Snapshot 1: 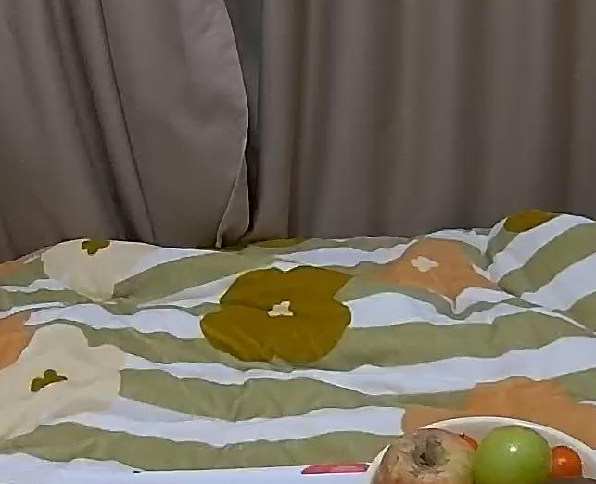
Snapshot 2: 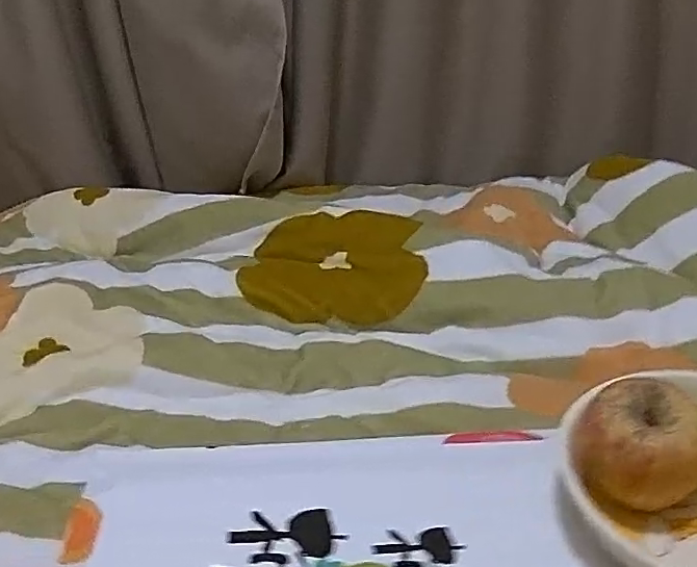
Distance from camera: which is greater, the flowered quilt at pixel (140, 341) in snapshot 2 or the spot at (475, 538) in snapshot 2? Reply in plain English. The flowered quilt at pixel (140, 341) in snapshot 2 is farther.
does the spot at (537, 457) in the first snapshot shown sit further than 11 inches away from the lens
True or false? True.
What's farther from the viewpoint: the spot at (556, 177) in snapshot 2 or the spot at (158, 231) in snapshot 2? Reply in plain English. Probably the spot at (556, 177) in snapshot 2.
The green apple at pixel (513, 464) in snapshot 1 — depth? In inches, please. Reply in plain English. Close to 16.6 inches.
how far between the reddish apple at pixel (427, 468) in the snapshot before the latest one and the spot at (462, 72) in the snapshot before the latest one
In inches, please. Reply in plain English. They're about 46.3 inches apart.
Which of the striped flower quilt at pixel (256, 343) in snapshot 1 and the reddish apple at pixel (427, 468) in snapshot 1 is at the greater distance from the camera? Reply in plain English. Farther: the striped flower quilt
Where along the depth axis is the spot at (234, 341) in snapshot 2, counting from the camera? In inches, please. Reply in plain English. Approximately 37.0 inches.
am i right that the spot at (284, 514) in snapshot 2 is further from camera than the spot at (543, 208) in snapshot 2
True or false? False.
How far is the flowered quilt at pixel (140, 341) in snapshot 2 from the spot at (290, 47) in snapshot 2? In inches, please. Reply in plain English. 25.2 inches
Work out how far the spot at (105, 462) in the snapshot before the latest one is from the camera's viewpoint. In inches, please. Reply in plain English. 34.6 inches, roughly.
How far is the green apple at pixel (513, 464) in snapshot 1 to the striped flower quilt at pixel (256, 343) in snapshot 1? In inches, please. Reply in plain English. It's about 28.6 inches.
